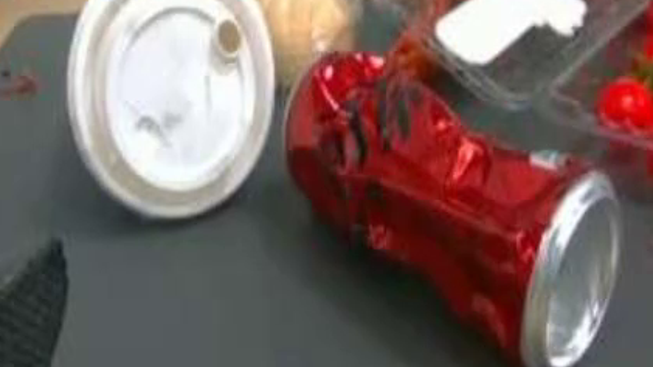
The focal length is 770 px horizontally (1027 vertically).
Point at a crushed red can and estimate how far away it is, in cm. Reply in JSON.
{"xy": [450, 209], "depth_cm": 25.7}
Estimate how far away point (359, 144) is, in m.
0.301
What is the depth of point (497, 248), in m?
0.243
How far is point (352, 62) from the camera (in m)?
0.327
